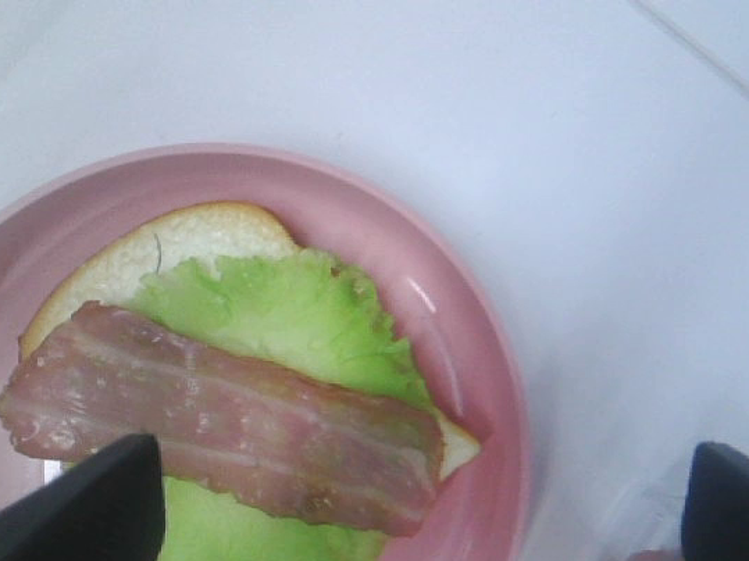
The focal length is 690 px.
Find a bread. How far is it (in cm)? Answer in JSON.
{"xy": [211, 229], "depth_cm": 23.1}
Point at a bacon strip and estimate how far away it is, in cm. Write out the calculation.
Location: (316, 451)
Edges: (17, 368), (438, 470)
Span in the image = √((438 − 17)² + (470 − 368)²) = 433 px
True span ≈ 13.1 cm
Distance = focal length × true span ÷ span in the image = 690 × 13.1 ÷ 433 = 20.9 cm
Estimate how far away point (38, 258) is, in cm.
23.0
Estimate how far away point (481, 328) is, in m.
0.242
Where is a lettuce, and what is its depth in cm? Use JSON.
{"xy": [305, 311], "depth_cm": 23.1}
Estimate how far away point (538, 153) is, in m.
0.278
